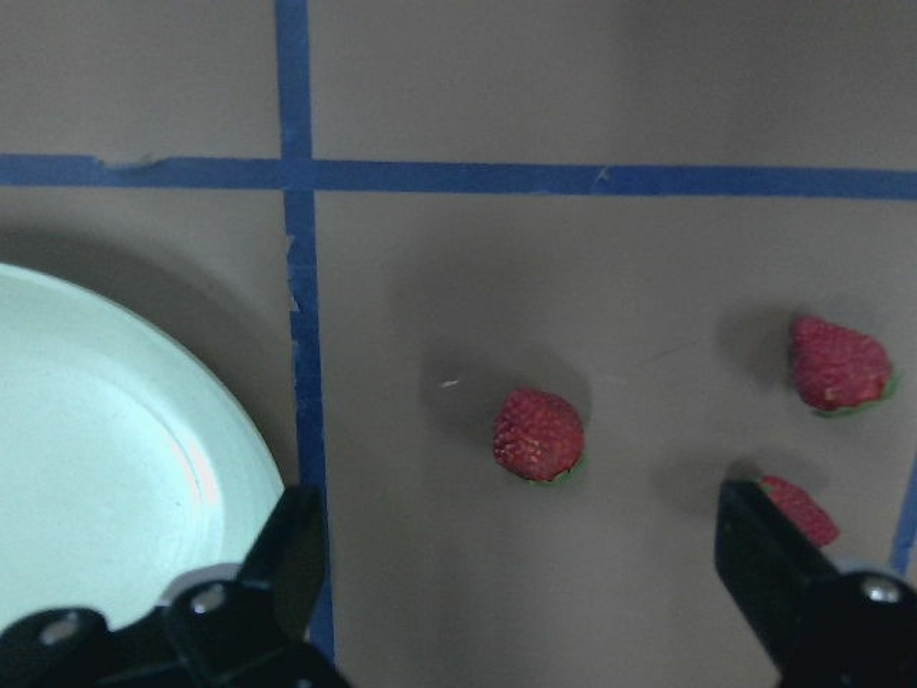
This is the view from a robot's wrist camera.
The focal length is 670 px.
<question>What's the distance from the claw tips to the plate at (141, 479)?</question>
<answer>15.0 centimeters.</answer>
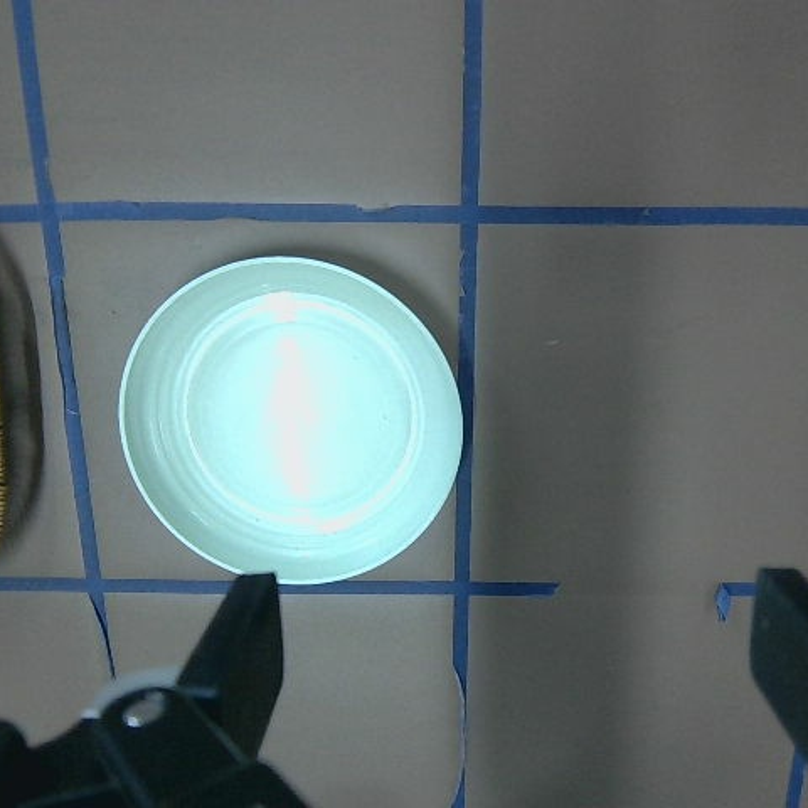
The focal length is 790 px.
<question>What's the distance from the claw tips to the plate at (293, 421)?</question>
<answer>33.2 centimeters.</answer>
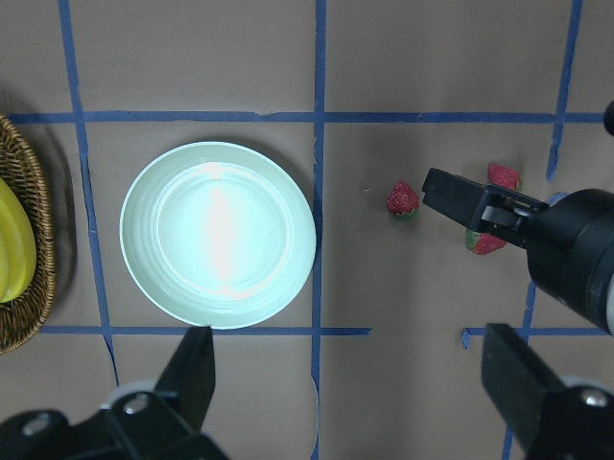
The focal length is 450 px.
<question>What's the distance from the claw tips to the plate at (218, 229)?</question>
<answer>33.0 centimeters.</answer>
